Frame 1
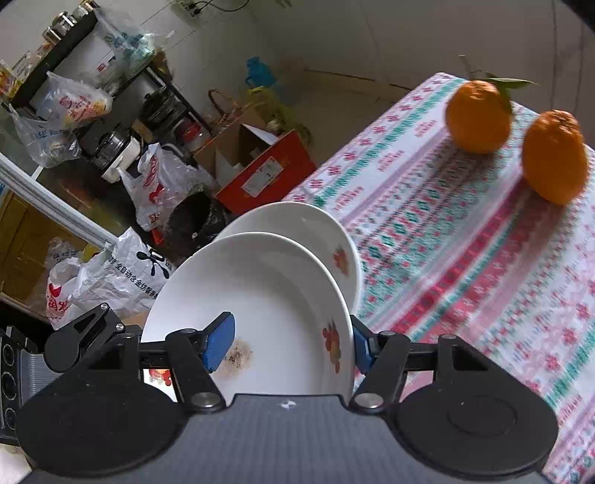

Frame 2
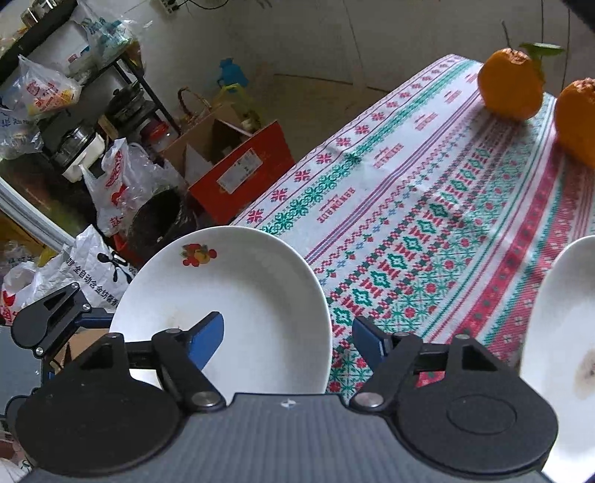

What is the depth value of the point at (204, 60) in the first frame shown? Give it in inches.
48.5 inches
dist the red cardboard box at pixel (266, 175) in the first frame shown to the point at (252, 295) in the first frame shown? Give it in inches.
27.0 inches
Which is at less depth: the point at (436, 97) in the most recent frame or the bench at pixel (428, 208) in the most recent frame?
the bench at pixel (428, 208) in the most recent frame
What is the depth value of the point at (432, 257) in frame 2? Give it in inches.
6.8 inches
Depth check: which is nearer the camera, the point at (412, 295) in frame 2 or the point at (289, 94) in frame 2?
the point at (412, 295) in frame 2
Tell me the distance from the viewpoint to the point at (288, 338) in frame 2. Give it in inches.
6.3 inches
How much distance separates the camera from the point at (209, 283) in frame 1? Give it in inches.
7.3 inches
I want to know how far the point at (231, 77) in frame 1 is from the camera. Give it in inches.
53.6 inches
